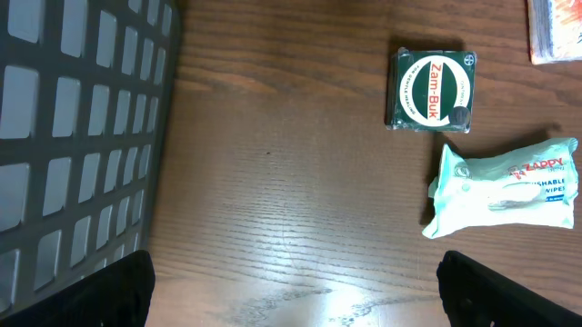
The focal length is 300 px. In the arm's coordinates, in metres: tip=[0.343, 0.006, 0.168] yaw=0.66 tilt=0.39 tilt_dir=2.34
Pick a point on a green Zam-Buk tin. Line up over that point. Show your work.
Green Zam-Buk tin: at (431, 81)
Spot straight below the gripper: (301, 187)
Gap right in the image ~ 0.102 m
Gap up in the image ~ 0.091 m
Image right, in the arm's axes = (cos(yaw), sin(yaw)) = (cos(0.66), sin(0.66)) = (0.790, 0.613)
Image up, in the arm's axes = (-sin(yaw), cos(yaw)) = (-0.613, 0.790)
Move = gap right * image right + gap up * image up = 0.102 * (0.790, 0.613) + 0.091 * (-0.613, 0.790) = (0.025, 0.134) m
Goal = tip + move = (0.343, 0.006) + (0.025, 0.134) = (0.368, 0.140) m
Length of the move = sqrt(0.025**2 + 0.134**2) = 0.136 m
Lined up before the move (within 0.02 m)? 0.136 >= 0.02, so no
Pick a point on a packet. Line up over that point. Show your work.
Packet: at (514, 187)
Spot straight below the gripper: (301, 187)
Gap right in the image ~ 0.164 m
Gap up in the image ~ 0.008 m
Image right, in the arm's axes = (cos(yaw), sin(yaw)) = (cos(0.66), sin(0.66)) = (0.790, 0.613)
Image up, in the arm's axes = (-sin(yaw), cos(yaw)) = (-0.613, 0.790)
Move = gap right * image right + gap up * image up = 0.164 * (0.790, 0.613) + 0.008 * (-0.613, 0.790) = (0.125, 0.107) m
Goal = tip + move = (0.343, 0.006) + (0.125, 0.107) = (0.468, 0.113) m
Length of the move = sqrt(0.125**2 + 0.107**2) = 0.165 m
Lined up before the move (within 0.02 m)? 0.165 >= 0.02, so no
